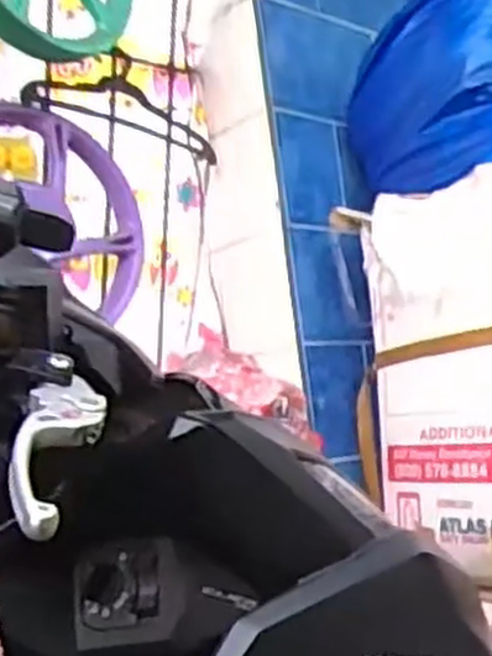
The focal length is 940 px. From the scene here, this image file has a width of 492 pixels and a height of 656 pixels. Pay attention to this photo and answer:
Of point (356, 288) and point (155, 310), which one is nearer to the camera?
point (356, 288)

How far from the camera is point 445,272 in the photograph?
1.34m

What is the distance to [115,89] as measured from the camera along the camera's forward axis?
5.043 ft

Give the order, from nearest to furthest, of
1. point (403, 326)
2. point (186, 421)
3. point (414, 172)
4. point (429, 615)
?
point (186, 421) < point (429, 615) < point (403, 326) < point (414, 172)

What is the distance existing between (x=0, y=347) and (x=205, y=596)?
0.764 ft

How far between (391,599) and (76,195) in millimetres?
991

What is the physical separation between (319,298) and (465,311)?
29.1cm

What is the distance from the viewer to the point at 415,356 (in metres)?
1.37

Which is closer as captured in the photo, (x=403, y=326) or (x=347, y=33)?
(x=403, y=326)

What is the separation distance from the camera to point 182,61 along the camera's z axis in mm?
1632

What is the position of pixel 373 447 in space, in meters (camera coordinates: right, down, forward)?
(0.211, 0.198, 1.518)

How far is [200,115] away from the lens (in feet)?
5.44

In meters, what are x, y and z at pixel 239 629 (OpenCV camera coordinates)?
(-0.004, 0.183, 0.556)

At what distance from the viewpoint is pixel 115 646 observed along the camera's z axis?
0.66 m

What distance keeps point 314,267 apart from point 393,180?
0.20m

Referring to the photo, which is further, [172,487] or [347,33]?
[347,33]

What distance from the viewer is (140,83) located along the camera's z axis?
1.58 meters

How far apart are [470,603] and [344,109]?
1.13m

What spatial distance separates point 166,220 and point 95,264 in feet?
0.47

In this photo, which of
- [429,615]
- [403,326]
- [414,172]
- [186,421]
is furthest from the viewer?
[414,172]

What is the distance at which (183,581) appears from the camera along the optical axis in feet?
2.12

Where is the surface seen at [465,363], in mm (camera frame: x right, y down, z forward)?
(309, 51, 1296)

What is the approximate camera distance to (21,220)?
1.716 feet
